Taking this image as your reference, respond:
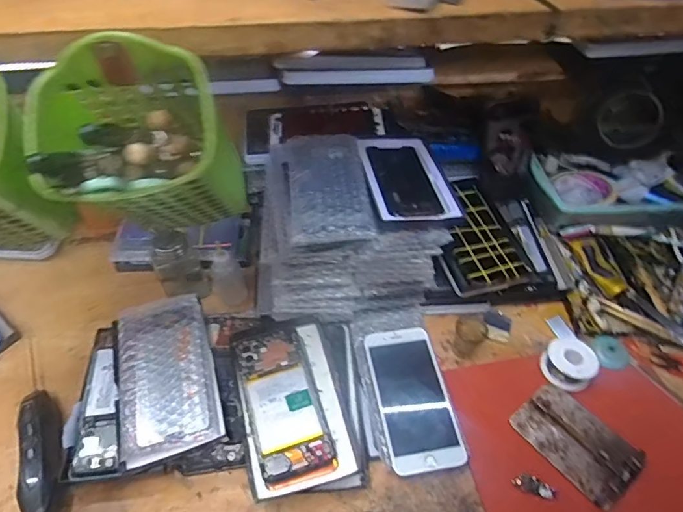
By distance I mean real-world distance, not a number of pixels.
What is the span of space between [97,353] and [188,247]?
15.6 centimetres

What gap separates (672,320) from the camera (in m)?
0.560

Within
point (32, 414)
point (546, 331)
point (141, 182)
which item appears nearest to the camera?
point (141, 182)

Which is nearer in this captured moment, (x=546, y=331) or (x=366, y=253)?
(x=366, y=253)

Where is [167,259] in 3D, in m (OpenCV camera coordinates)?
(-0.212, 0.004, 0.572)

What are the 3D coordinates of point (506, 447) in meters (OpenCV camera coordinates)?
(0.171, 0.198, 0.487)

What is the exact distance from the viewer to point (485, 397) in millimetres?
518

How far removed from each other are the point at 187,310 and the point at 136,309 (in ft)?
0.196

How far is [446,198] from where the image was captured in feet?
1.762

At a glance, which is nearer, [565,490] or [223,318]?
[565,490]

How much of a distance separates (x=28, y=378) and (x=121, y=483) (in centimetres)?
18.2

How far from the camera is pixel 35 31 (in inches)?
10.35

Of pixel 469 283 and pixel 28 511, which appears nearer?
pixel 28 511

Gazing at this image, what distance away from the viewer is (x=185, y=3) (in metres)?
0.279

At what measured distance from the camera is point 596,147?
728mm

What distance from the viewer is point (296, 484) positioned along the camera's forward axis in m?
0.441

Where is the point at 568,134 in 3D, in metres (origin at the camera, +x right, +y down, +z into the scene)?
(0.352, -0.188, 0.733)

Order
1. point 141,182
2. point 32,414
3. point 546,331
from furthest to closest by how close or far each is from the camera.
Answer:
point 546,331 > point 32,414 > point 141,182

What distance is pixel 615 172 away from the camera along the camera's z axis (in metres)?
0.696

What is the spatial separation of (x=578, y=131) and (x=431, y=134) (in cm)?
25.7

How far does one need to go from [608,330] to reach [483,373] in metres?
0.166

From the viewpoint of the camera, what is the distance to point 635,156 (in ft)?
2.337

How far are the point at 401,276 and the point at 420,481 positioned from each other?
216 millimetres
